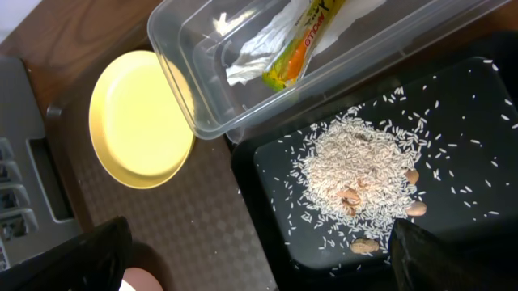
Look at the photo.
If the robot was trying to centre the glossy yellow plate at <141, 133>, did its aim overshoot to the right? -> yes
Moving the glossy yellow plate at <141, 133> the greatest distance sideways to touch a side border, which border, right or left, would it touch? -> right
